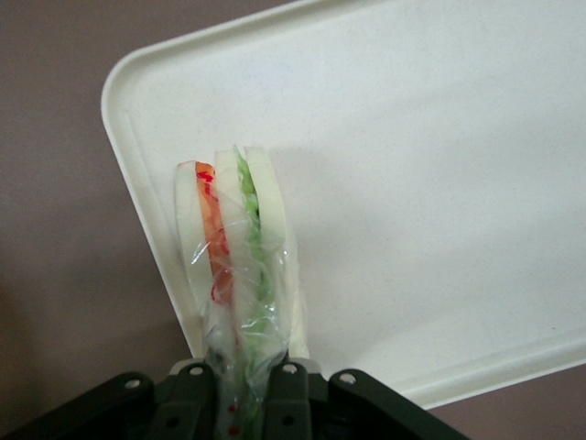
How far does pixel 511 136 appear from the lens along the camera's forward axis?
220mm

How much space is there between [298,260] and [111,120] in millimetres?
140

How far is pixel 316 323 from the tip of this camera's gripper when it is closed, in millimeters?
78

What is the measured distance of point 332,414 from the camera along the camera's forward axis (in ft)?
0.344

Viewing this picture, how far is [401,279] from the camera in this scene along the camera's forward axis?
0.767ft

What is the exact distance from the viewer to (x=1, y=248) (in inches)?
8.76

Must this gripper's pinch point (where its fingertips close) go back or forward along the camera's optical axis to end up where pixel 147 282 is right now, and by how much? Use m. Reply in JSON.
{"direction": "forward", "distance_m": 0.067}

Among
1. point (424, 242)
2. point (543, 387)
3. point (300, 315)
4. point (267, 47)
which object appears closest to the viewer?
point (300, 315)

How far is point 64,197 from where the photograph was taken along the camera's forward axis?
0.219 metres

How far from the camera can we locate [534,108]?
0.218m

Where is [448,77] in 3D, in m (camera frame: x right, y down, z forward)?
(0.092, -0.089, 0.212)

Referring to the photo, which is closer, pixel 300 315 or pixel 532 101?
pixel 300 315

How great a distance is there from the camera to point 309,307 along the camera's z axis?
23.4 cm

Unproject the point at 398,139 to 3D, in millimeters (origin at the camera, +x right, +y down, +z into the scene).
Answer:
(63, -52, 218)

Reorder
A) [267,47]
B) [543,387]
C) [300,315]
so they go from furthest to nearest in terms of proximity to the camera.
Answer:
[543,387]
[267,47]
[300,315]

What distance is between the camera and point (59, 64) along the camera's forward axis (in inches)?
8.07

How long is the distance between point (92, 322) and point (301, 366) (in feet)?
0.587

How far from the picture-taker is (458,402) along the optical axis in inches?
10.00

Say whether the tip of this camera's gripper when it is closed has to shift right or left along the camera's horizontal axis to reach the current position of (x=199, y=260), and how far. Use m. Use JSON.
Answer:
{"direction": "left", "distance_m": 0.027}

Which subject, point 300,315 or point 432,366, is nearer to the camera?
point 300,315

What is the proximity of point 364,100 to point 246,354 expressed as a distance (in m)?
0.162

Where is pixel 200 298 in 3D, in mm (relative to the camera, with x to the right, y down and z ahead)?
(-37, 29, 138)

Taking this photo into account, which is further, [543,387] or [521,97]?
[543,387]

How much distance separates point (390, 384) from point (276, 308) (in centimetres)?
16.0

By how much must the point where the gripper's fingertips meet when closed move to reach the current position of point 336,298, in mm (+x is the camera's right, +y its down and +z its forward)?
(39, -4, 70)

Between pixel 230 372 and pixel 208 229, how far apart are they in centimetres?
5.9

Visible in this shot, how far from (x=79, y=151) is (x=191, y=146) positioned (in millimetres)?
69
